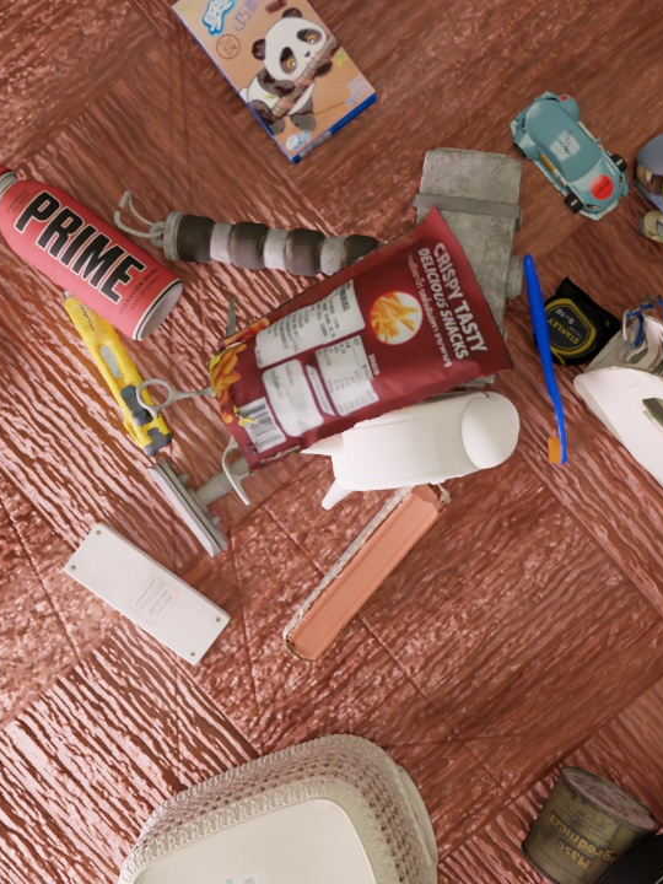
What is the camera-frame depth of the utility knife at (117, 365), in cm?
92.0
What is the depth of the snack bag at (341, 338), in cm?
81.5
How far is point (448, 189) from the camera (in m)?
0.85
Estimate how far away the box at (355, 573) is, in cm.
91.8
